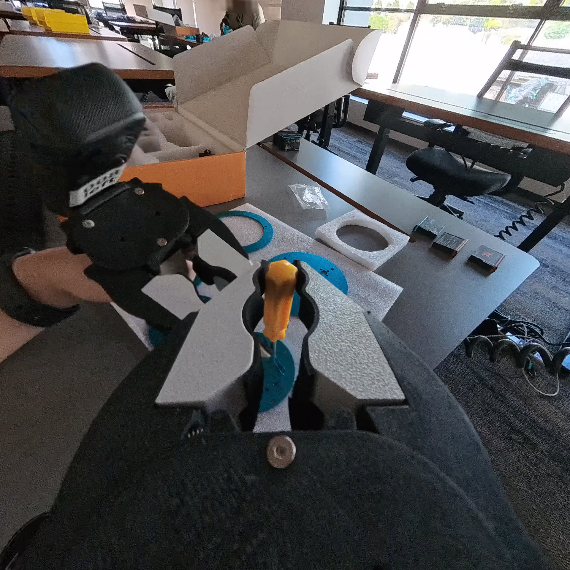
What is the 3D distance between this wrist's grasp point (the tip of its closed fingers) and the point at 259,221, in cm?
28.1

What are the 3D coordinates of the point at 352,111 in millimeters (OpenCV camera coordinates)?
(959, -2471, 3412)

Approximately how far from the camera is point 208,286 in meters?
0.30

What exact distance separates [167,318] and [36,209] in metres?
0.39

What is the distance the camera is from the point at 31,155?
0.10 meters

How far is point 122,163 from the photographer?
0.439ft

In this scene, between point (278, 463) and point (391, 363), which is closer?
point (278, 463)

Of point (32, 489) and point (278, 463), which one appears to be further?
point (32, 489)

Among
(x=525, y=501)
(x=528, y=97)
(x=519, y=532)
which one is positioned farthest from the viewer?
(x=528, y=97)

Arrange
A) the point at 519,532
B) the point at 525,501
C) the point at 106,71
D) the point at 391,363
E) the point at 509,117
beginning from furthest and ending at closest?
the point at 509,117
the point at 525,501
the point at 106,71
the point at 391,363
the point at 519,532

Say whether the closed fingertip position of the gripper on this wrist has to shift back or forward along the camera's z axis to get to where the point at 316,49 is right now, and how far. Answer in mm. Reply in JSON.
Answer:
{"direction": "forward", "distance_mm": 383}

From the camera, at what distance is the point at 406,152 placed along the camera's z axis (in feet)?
9.80

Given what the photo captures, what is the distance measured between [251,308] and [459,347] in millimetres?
1345

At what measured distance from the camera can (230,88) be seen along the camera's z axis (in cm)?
58.4

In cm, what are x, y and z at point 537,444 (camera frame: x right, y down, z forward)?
(90.5, 57.2, 85.7)

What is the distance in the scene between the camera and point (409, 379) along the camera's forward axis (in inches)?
2.72

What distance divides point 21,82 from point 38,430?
5.303 ft

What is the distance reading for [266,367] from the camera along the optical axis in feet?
0.77

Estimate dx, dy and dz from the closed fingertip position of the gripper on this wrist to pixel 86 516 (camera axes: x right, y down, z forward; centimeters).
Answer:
(-3.5, 5.6, -10.9)

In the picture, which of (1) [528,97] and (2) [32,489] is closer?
(2) [32,489]

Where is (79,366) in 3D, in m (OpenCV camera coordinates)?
(-0.193, 0.077, 0.225)

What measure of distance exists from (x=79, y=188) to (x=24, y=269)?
0.358 feet

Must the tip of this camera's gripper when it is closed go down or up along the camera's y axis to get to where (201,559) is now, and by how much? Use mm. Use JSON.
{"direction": "down", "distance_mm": 56}

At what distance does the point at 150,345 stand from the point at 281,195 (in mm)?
375

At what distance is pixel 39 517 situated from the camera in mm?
157

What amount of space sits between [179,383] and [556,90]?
85.00 inches

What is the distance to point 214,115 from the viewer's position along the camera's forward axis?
52.1 centimetres
